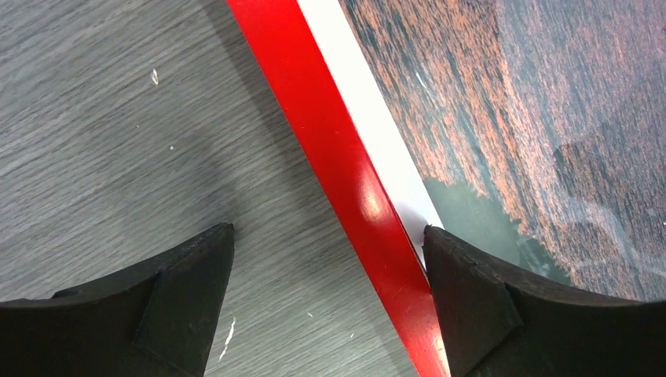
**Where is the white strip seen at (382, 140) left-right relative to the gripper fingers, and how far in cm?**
2.3 cm right

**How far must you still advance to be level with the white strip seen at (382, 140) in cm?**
2.3 cm

